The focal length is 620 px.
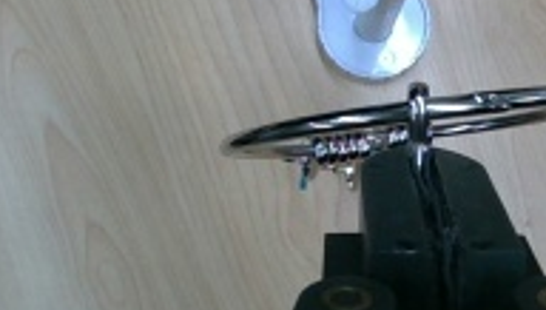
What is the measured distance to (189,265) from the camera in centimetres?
32.9

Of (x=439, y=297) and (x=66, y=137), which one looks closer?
(x=439, y=297)

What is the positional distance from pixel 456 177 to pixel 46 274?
0.282m

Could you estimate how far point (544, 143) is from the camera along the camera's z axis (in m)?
0.315

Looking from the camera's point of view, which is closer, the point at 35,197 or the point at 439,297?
the point at 439,297

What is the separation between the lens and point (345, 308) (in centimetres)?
7.1

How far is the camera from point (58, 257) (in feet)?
1.099

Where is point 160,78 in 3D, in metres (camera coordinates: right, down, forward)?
(-0.057, -0.040, 0.334)

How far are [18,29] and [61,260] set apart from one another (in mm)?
121

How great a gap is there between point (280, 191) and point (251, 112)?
45 millimetres

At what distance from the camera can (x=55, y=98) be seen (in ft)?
1.110

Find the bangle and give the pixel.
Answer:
(416, 120)

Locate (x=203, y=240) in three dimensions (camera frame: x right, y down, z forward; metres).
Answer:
(-0.035, 0.044, 0.329)

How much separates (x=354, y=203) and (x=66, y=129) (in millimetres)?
153

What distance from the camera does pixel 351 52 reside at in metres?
0.315

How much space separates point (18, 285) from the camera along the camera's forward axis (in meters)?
0.336

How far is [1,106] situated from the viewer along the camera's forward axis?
1.117ft

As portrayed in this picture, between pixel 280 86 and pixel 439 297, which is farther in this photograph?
pixel 280 86
